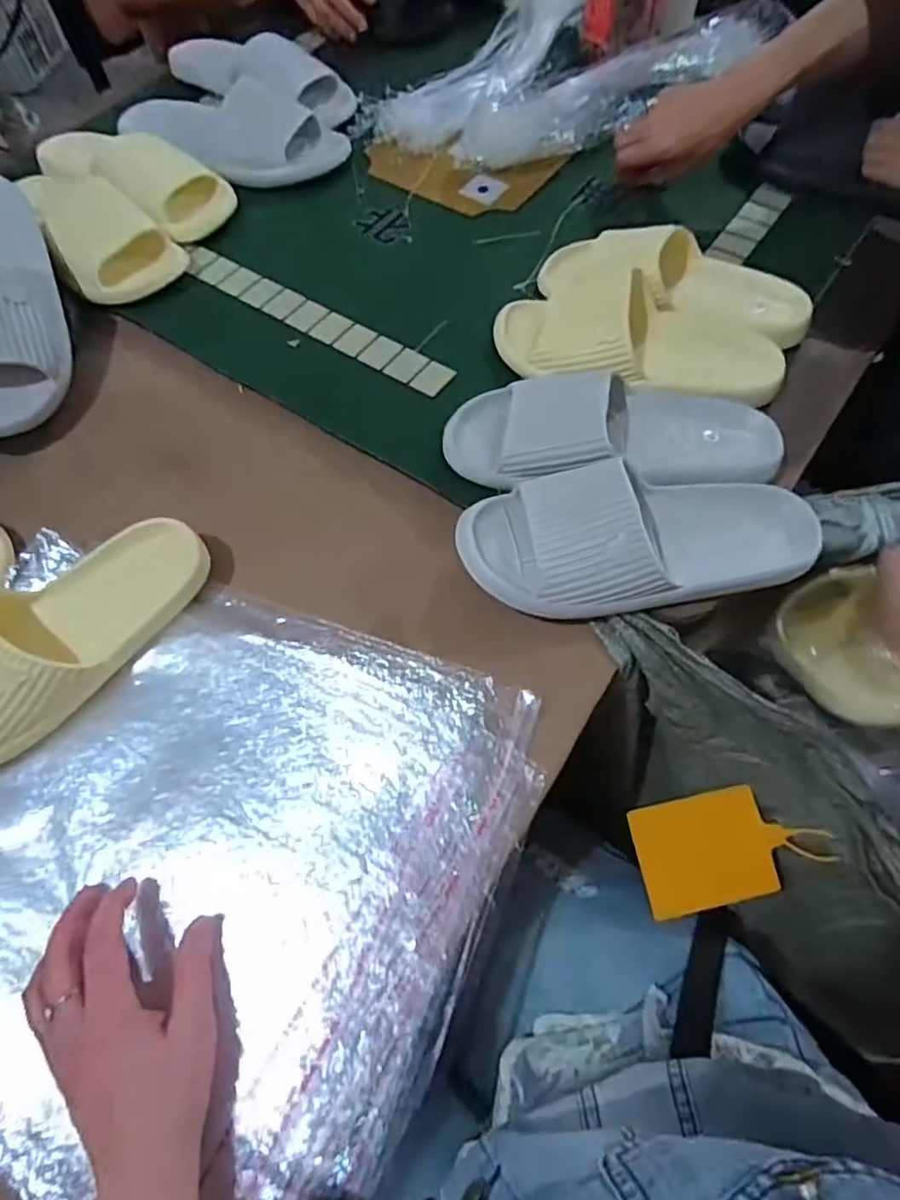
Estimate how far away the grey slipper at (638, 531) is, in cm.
49.1
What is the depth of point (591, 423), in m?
0.503
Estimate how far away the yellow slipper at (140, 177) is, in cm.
71.9
